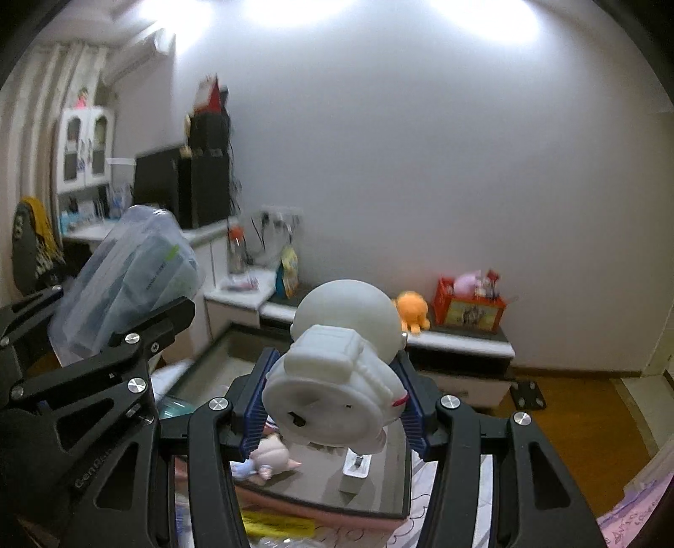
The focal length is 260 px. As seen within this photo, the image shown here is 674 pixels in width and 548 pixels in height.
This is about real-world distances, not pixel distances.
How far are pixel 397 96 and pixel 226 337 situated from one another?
121.7 centimetres

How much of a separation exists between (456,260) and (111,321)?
1328 millimetres

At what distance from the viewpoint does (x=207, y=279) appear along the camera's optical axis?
114.2 centimetres

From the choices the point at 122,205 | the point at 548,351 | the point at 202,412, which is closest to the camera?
the point at 202,412

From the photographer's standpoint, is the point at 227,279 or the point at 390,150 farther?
the point at 227,279

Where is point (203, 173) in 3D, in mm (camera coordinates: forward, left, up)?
(1008, 588, 533)

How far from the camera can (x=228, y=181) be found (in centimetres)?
118.8

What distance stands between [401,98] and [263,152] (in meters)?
0.743

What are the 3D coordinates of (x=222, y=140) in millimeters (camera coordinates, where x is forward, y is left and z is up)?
(1051, 540, 736)

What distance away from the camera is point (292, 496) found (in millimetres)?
193

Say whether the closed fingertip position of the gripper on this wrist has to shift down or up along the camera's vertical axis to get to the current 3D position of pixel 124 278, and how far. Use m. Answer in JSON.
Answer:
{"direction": "up", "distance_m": 0.041}

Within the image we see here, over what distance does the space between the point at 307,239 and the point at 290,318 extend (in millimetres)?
445

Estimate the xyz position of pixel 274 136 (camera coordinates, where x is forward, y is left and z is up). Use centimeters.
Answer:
(113.3, 28.8, 77.0)

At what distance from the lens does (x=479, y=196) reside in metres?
1.038

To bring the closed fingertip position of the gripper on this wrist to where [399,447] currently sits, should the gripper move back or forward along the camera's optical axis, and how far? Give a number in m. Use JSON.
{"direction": "forward", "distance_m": 0.118}

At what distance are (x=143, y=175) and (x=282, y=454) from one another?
1.731 m

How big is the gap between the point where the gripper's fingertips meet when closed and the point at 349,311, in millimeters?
45

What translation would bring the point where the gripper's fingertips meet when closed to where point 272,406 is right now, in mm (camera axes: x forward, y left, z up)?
(-52, 20, -2)

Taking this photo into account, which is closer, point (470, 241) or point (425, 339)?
point (425, 339)

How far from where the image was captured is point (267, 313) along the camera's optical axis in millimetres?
1104

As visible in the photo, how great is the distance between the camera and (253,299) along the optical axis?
3.694 feet

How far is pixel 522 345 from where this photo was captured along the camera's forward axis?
1.266 meters

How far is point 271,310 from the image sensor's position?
1.127 m

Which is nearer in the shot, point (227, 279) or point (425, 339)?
point (425, 339)

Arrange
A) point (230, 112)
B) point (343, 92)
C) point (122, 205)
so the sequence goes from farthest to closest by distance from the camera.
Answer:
point (122, 205)
point (230, 112)
point (343, 92)

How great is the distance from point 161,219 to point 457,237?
1272 mm

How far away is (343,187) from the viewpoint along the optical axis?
117.4cm
